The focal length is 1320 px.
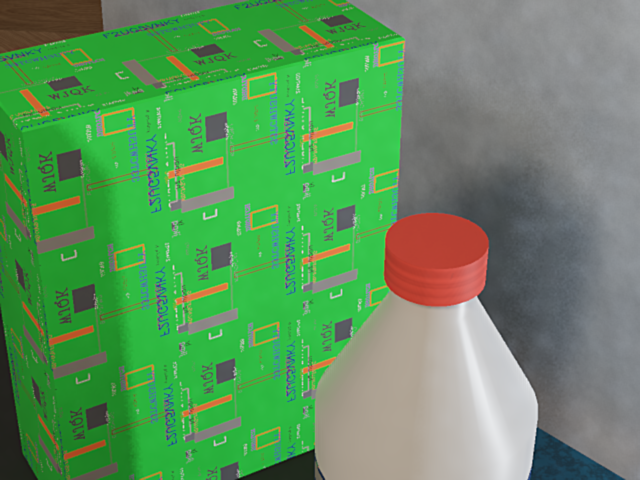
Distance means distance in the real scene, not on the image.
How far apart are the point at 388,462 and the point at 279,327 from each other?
0.557 ft

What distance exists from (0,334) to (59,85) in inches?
9.18

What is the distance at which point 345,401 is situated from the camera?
1.307ft

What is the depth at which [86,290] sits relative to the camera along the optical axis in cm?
49.1

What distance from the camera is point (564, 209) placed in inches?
45.17

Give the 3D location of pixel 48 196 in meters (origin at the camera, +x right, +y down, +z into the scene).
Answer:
(-0.095, -0.015, 0.462)

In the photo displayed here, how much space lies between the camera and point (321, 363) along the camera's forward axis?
57.5 centimetres

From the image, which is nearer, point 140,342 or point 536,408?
point 536,408

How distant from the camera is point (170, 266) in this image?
0.506 metres

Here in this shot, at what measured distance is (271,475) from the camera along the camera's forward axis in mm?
585

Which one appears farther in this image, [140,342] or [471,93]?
[471,93]

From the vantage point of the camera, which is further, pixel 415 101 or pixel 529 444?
pixel 415 101

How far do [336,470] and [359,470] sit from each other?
0.012 m

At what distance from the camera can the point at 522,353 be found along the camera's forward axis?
1.256 metres

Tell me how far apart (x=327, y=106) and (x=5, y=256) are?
0.139 meters

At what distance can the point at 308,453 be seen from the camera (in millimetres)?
598

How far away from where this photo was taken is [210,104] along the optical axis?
47.9 cm

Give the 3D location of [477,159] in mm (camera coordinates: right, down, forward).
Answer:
(143, -73, 1201)

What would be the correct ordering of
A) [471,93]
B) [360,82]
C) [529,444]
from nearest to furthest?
[529,444] < [360,82] < [471,93]

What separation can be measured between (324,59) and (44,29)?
3.320m

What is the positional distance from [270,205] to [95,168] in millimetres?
79

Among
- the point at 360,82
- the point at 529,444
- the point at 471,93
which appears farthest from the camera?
the point at 471,93

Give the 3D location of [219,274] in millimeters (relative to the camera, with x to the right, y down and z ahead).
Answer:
(-40, 14, 520)
